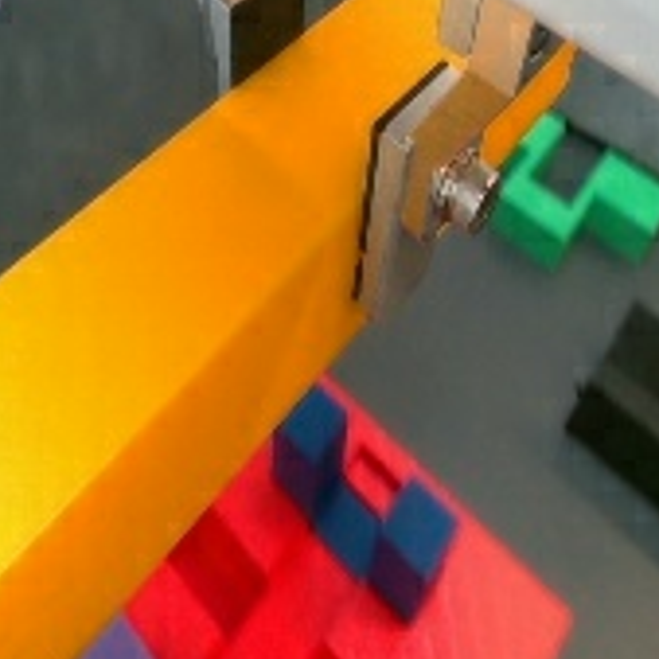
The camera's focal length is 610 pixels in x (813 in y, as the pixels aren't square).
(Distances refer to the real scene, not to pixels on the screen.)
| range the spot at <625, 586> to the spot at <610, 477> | 2 inches |
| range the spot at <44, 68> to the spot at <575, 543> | 17 inches |
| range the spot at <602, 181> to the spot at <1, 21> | 19 inches |
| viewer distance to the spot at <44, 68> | 16 inches |
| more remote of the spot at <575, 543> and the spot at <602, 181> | the spot at <602, 181> |
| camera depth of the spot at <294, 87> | 6 inches |
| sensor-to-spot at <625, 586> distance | 16 inches |
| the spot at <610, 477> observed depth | 17 inches |
